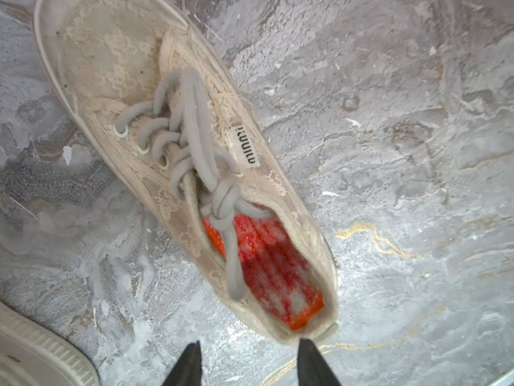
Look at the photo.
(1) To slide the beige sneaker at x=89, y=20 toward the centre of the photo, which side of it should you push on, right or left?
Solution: left
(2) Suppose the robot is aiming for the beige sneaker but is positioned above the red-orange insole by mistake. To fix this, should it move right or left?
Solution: left
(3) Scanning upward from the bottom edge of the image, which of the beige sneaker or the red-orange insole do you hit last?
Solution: the beige sneaker
